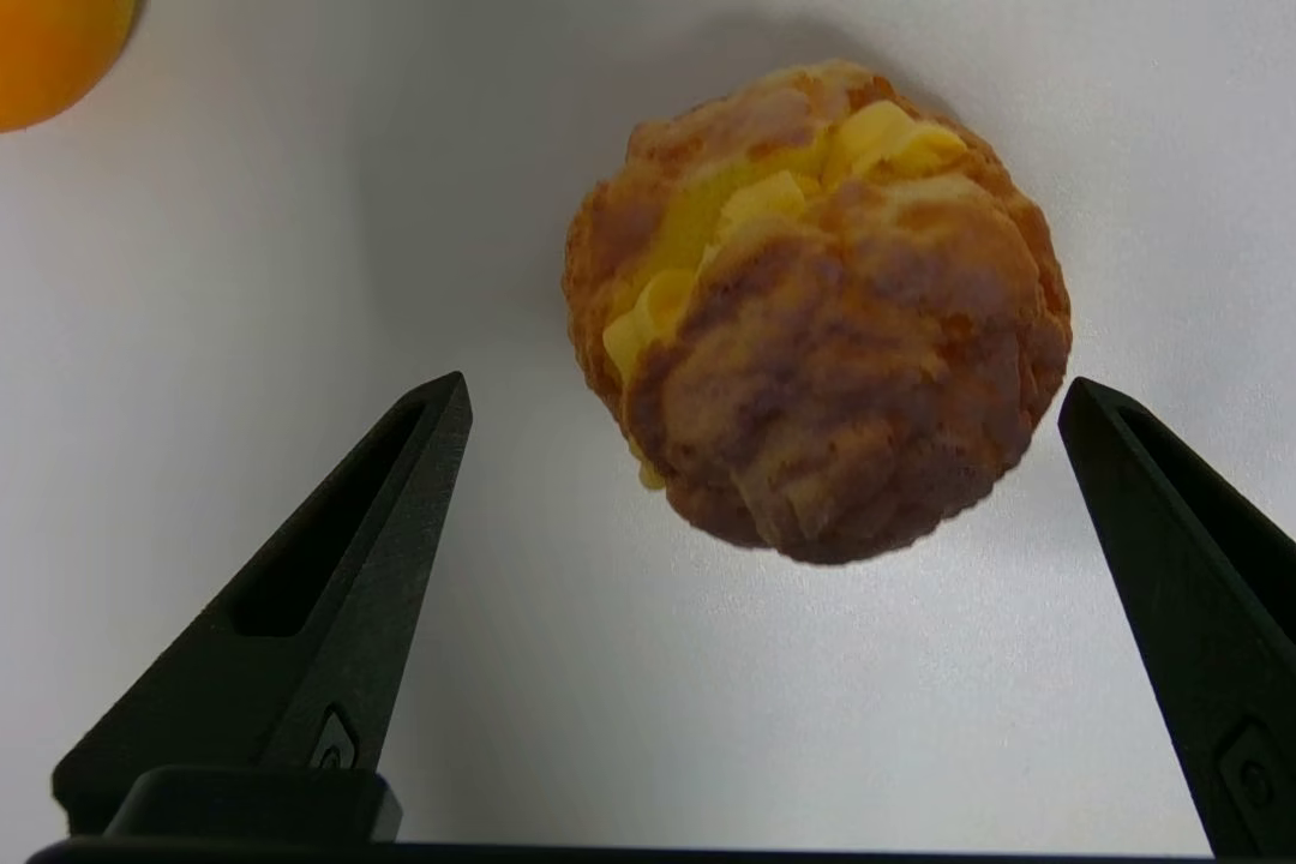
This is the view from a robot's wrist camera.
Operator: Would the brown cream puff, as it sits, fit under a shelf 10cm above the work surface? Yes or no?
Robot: yes
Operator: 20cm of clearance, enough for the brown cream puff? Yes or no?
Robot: yes
